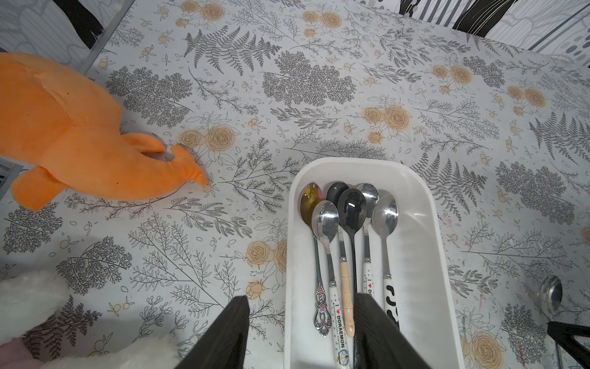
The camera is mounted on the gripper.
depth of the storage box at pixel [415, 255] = 0.256 m
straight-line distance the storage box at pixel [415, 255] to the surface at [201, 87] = 0.375 m
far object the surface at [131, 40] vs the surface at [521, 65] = the surface at [521, 65]
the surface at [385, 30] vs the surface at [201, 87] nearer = the surface at [201, 87]
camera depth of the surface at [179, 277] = 0.244 m
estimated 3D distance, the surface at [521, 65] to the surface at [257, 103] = 0.518 m
